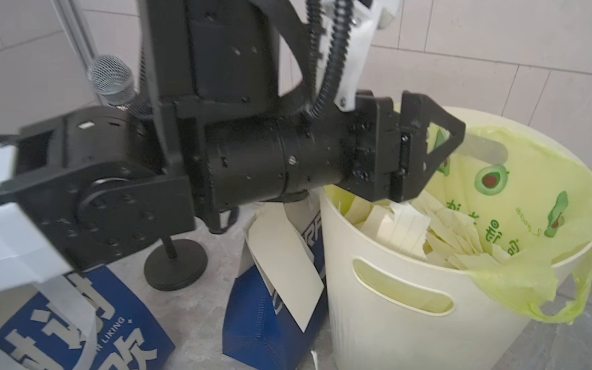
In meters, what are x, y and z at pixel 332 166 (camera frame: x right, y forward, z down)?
(0.026, 0.246, -0.010)

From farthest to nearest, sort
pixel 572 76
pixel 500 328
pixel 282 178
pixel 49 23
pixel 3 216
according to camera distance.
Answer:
pixel 49 23 > pixel 572 76 > pixel 500 328 > pixel 282 178 > pixel 3 216

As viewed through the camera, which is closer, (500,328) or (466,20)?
(500,328)

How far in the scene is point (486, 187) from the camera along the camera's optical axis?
0.444m

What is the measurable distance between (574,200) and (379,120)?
0.814ft

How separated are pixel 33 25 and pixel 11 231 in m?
0.718

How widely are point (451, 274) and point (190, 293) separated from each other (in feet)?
1.645

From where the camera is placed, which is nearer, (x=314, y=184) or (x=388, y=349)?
(x=314, y=184)

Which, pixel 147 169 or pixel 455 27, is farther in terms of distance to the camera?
pixel 455 27

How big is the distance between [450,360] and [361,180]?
0.675 ft

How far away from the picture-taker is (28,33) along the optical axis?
0.732 metres

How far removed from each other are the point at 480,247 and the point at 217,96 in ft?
1.328

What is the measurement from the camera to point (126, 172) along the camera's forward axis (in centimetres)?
18.7

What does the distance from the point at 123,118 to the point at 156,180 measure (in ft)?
0.169

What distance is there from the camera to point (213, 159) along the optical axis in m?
0.206

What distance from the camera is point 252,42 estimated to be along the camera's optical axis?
0.191 m

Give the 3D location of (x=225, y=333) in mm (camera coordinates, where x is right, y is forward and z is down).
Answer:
(-98, 474, 195)

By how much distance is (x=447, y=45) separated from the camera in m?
0.498

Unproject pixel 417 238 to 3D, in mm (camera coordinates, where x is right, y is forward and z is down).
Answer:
(137, 383, 58)

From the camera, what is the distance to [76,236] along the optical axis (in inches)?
7.37

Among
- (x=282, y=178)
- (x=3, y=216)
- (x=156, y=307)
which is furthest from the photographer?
(x=156, y=307)

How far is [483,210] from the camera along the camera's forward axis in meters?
0.454

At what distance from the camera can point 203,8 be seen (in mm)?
179
